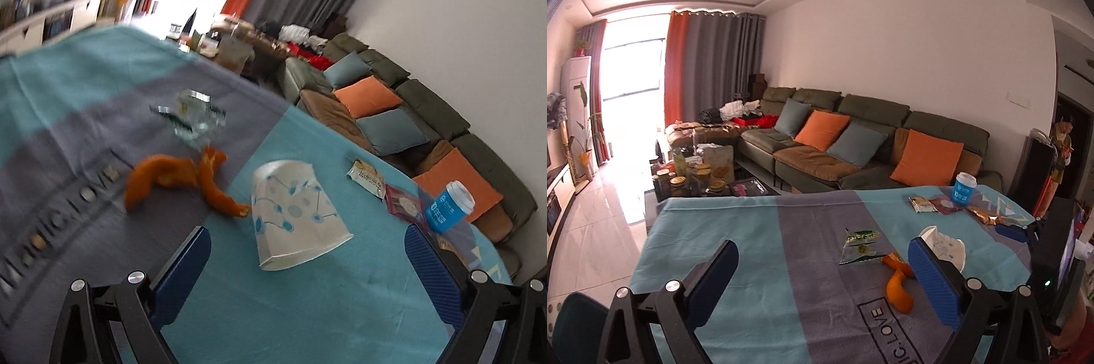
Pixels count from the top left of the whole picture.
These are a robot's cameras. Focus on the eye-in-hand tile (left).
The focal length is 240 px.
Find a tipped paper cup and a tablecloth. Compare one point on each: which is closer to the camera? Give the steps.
Tipped paper cup: pixel (295, 212), depth ≈ 16.2 cm
Tablecloth: pixel (343, 320), depth ≈ 14.1 cm
Compare the depths: 14.1 < 16.2
Closer to the camera: tablecloth
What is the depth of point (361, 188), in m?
0.290
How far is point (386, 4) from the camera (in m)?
2.484
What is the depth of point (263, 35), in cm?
227.4
